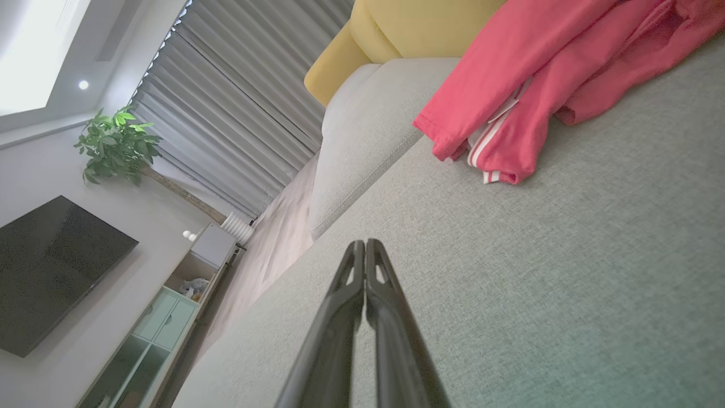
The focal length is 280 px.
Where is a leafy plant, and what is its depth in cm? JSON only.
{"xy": [115, 148], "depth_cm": 261.8}
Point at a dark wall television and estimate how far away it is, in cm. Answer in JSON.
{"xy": [51, 272], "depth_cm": 183.3}
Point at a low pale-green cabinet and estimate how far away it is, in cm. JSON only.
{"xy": [170, 317], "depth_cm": 203.1}
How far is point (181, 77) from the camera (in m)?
3.136
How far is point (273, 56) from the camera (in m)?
3.110
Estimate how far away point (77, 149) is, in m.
2.702
